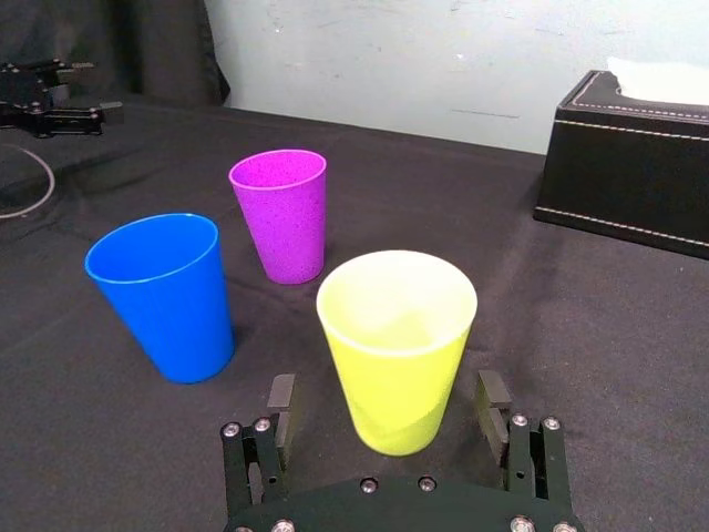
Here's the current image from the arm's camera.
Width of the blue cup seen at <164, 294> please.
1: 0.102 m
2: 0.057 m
2
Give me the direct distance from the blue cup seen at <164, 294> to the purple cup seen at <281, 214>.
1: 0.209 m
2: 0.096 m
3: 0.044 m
2
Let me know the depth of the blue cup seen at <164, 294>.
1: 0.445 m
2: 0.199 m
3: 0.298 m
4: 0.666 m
2
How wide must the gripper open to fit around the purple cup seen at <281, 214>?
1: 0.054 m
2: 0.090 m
1
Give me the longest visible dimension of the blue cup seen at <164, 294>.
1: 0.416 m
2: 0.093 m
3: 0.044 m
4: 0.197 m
2
